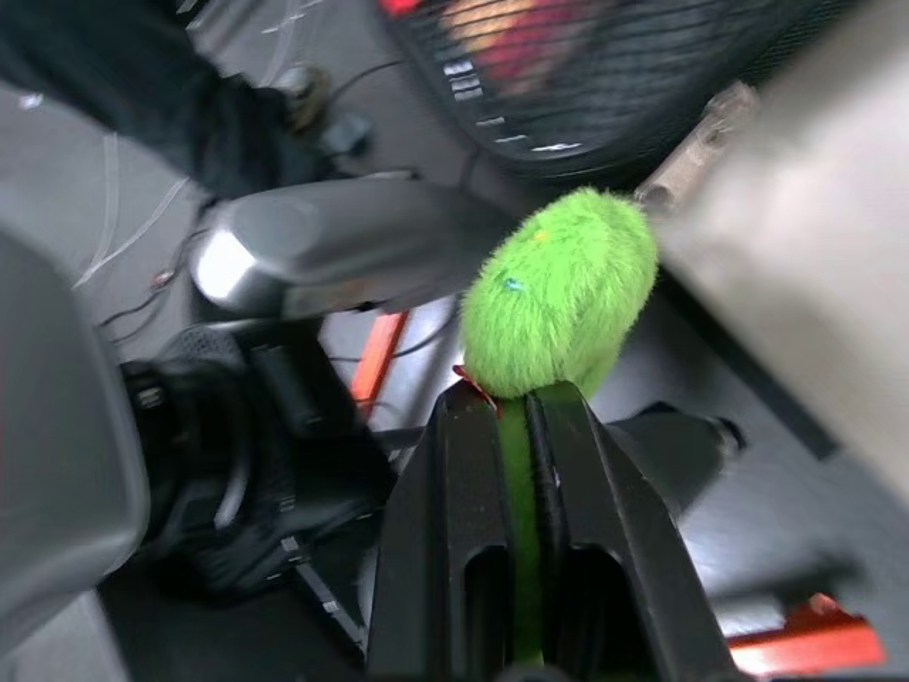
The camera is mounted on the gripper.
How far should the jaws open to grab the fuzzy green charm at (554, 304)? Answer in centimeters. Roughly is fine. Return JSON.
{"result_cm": 3}

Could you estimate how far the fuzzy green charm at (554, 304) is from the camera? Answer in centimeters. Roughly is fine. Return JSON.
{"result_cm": 9}

